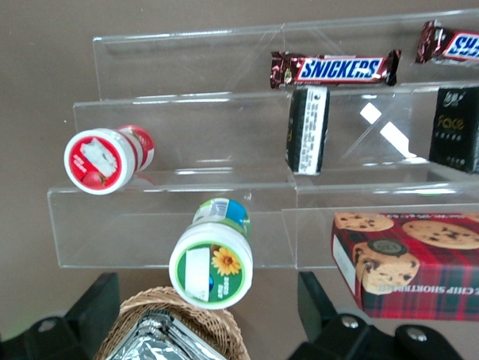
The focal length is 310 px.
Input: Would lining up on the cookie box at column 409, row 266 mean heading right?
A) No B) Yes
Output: B)
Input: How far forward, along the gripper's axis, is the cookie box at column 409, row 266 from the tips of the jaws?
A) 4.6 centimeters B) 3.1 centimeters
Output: B)
